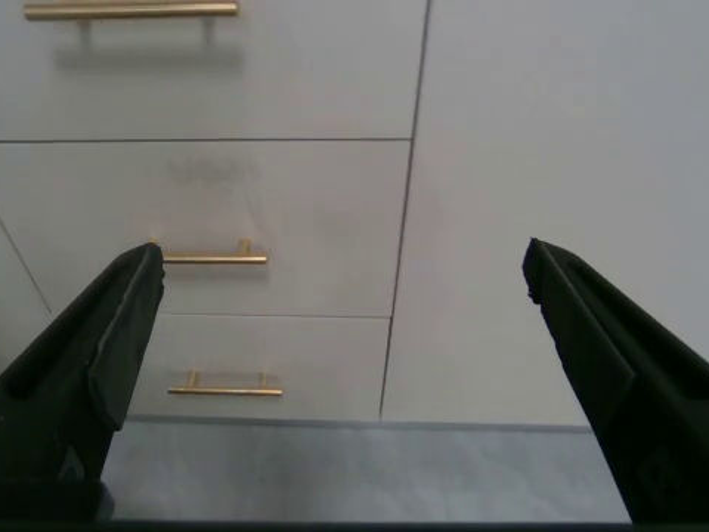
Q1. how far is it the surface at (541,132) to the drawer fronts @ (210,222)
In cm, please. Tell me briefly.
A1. A string stretched from the surface at (541,132) to the drawer fronts @ (210,222) would measure 31.7cm.

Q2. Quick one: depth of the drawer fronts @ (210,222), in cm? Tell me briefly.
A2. The drawer fronts @ (210,222) is at a depth of 47.8cm.

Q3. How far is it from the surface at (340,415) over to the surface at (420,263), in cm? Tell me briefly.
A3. The surface at (340,415) and the surface at (420,263) are 34.0cm apart.

